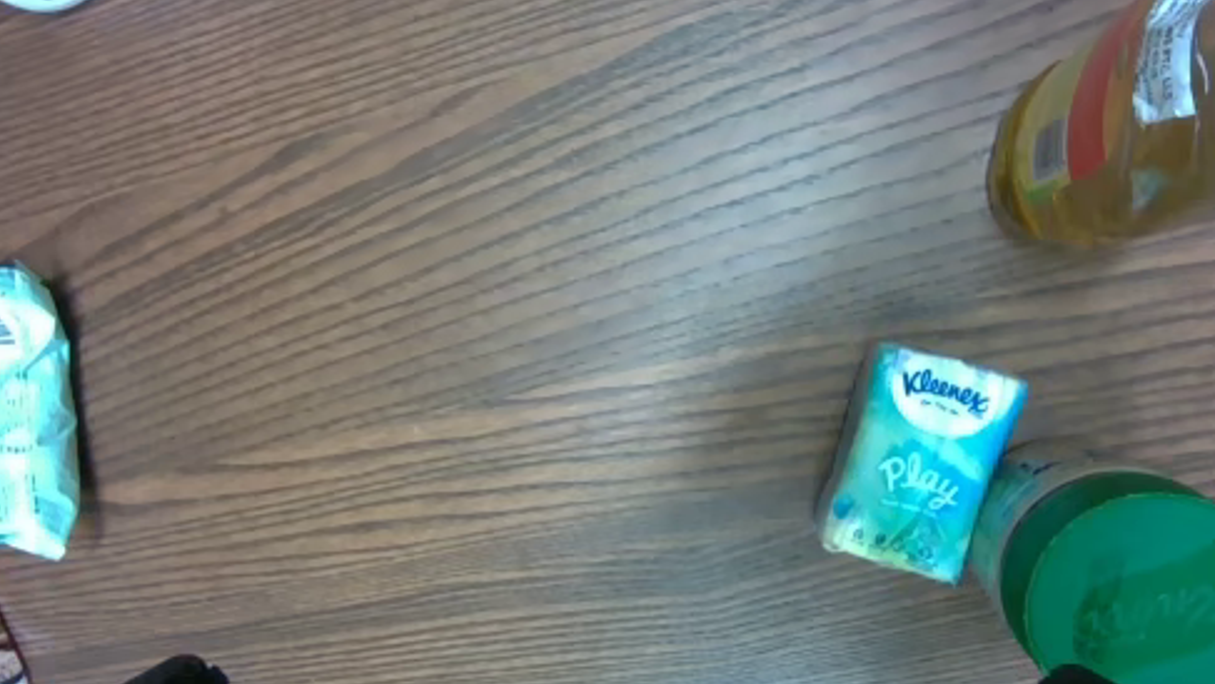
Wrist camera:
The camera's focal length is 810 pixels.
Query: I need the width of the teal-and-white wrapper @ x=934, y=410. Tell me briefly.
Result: Somewhere near 0.049 m.
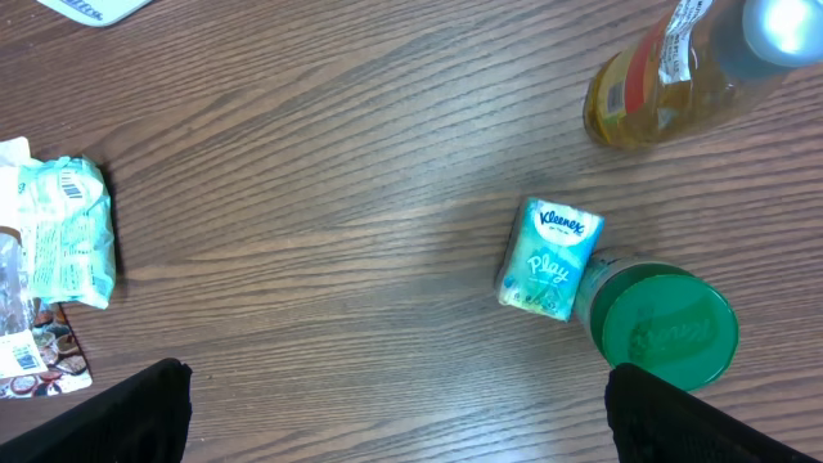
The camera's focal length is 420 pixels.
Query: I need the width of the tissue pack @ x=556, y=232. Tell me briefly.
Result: Somewhere near 0.049 m.
